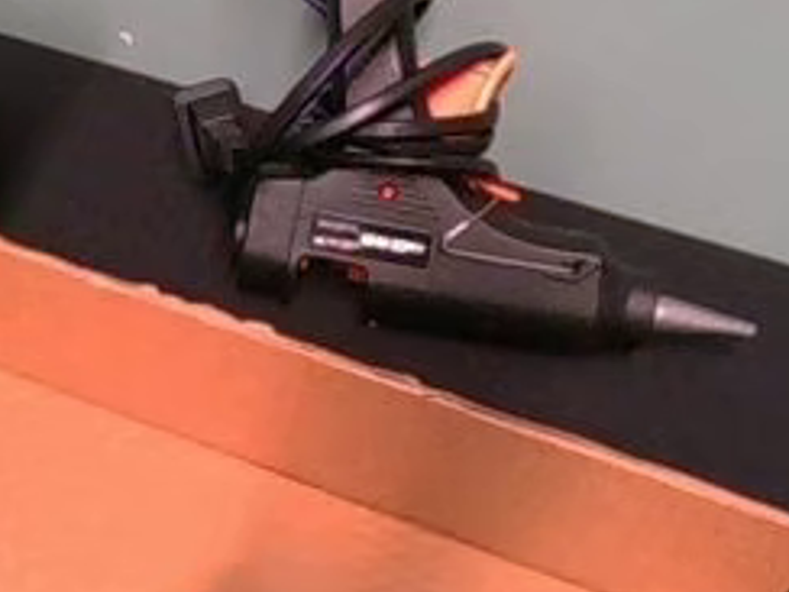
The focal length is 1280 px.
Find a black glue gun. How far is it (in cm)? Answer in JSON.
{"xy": [444, 257], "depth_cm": 29.8}
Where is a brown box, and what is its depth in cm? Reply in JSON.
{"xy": [189, 451], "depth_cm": 28.0}
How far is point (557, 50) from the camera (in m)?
0.324
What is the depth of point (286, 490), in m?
0.275
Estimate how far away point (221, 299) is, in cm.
31.7
